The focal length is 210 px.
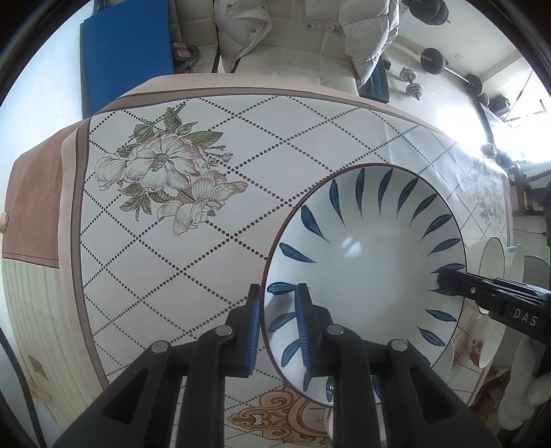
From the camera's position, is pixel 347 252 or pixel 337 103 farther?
pixel 337 103

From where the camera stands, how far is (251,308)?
9.4cm

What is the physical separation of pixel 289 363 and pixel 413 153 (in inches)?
11.28

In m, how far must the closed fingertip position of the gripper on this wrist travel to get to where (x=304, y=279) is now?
0.019

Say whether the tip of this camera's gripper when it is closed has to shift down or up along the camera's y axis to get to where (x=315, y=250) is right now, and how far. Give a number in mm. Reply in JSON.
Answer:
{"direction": "up", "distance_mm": 24}

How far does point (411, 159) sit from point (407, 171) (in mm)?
142

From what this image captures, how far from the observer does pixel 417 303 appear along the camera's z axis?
0.148 meters

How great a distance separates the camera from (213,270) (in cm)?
19.9

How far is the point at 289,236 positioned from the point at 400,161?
0.209 m

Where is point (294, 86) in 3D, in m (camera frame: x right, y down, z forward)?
(0.023, -0.188, 0.220)

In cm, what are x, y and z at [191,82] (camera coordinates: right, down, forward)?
(-10.7, -19.1, 20.0)

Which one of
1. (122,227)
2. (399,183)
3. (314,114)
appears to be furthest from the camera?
(314,114)

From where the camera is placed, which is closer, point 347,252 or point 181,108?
point 347,252

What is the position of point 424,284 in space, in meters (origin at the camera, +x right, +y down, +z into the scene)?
(0.130, 0.044, 0.148)

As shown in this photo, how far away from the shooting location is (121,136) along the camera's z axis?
0.622 feet

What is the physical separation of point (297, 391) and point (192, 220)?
0.577 ft

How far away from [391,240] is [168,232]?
0.207 meters

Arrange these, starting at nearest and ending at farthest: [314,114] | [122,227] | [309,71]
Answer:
1. [122,227]
2. [314,114]
3. [309,71]

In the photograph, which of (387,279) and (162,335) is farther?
(162,335)

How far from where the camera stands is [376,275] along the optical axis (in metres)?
0.148

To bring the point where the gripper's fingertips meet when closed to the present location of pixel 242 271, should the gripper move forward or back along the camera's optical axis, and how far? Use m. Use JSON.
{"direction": "forward", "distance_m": 0.071}

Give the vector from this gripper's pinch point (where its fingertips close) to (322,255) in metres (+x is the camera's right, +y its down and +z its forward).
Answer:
(0.030, -0.020, 0.006)

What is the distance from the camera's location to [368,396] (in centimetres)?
4.2

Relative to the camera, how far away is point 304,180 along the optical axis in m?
0.211

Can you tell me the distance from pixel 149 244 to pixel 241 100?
192 millimetres

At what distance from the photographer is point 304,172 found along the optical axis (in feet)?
0.694

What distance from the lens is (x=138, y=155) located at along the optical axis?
0.193 metres
